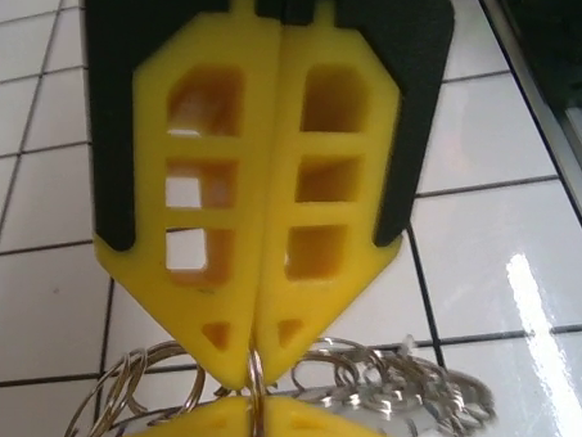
Operator: What's the range from the camera to point x=118, y=301 (millimeters)?
Robot: 328
Operator: how far is point x=546, y=423 from point x=50, y=152 in real life
(Unit: millimeters)
Robot: 397
Operator: Estimate the distance between the camera and point x=50, y=152. (Unit: millimeters)
Robot: 414
Operator: Report the depth value at point x=326, y=297. (Unit: millimeters)
Robot: 88
Operator: Find the real distance, not the image one, between point x=118, y=301 and point x=27, y=98. (Unit: millimeters)
Robot: 248
Operator: Depth estimate for point x=440, y=81, please. (Unit: millimeters)
Robot: 81
